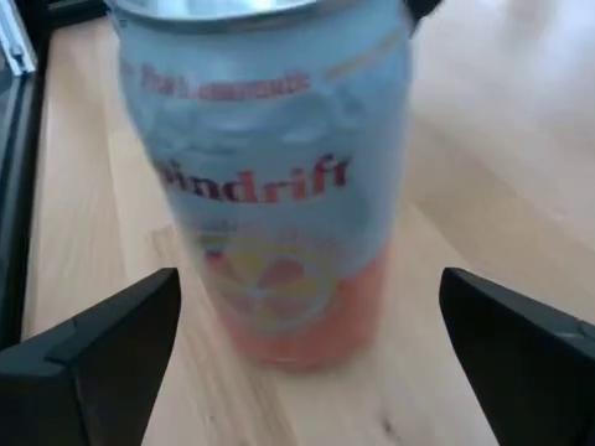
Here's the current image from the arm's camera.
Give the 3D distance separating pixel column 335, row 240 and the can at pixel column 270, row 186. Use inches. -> Around 1.0 in.
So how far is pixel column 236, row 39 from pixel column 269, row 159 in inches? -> They're about 0.8 in apart.
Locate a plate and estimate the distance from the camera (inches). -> No plate in view, so I can't say.
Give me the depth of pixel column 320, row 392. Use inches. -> That's 5.6 in.
